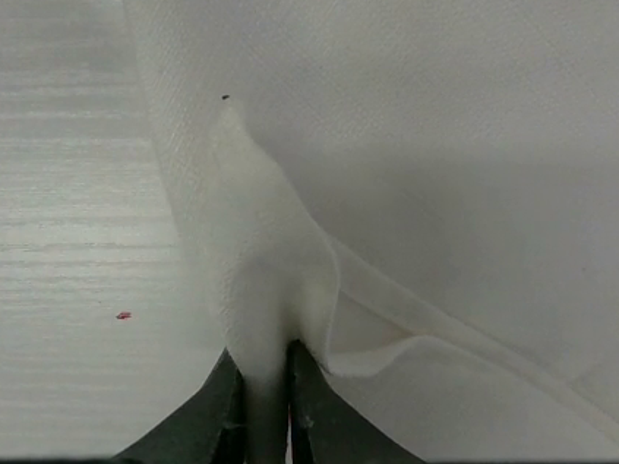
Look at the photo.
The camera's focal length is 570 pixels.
> How far is pixel (262, 51) located from the cloth at (264, 265)? No need to be exact. Say it as you would aloud.
five centimetres
> How far is pixel (599, 154) located from pixel (242, 316)? No need to be exact. Say it as you would aloud.
ten centimetres
> How far is pixel (22, 132) located from pixel (109, 354)? No need to be exact. Say it as you would aloud.
six centimetres
> How far is pixel (155, 179) located from pixel (455, 234)? No need to be exact. Say it as you would aloud.
eight centimetres
> i need the depth for pixel (22, 132)
No need to be exact. Say it as you would aloud.
thirteen centimetres
> i need the depth for pixel (155, 179)
No need to be exact. Say it as you would aloud.
fourteen centimetres
> Give me the depth of the cloth at (264, 265). No need to be exact. Say it as you would aloud.
fourteen centimetres
> So how far away from us is pixel (262, 51) in this picture? No need to be exact. Say it as you would aloud.
thirteen centimetres
